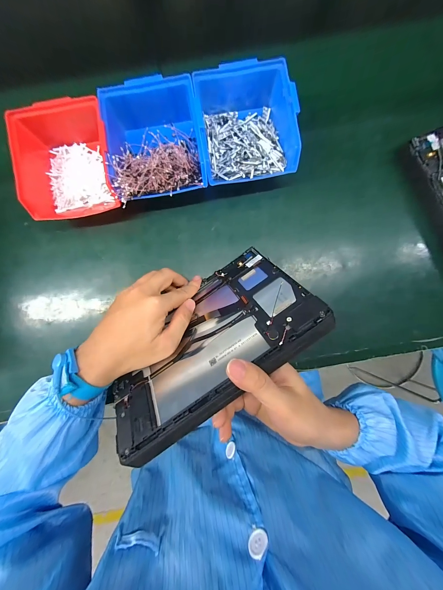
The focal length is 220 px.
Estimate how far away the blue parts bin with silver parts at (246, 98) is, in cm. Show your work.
Opposite edges: (241, 60), (258, 180)
Actual size: about 16.8 cm
Apparent size = sqrt((258 - 241)^2 + (180 - 60)^2) = 121 px
Distance from the camera = focal length * actual size / apparent size = 220 * 16.8 / 121 = 30.5 cm
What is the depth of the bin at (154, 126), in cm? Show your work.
Opposite edges: (145, 76), (164, 195)
Actual size: about 16.7 cm
Apparent size = sqrt((164 - 145)^2 + (195 - 76)^2) = 121 px
Distance from the camera = focal length * actual size / apparent size = 220 * 16.7 / 121 = 30.4 cm
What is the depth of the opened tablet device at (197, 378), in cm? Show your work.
Opposite edges: (115, 450), (322, 300)
Actual size: about 29.8 cm
Apparent size = sqrt((322 - 115)^2 + (450 - 300)^2) = 256 px
Distance from the camera = focal length * actual size / apparent size = 220 * 29.8 / 256 = 25.6 cm
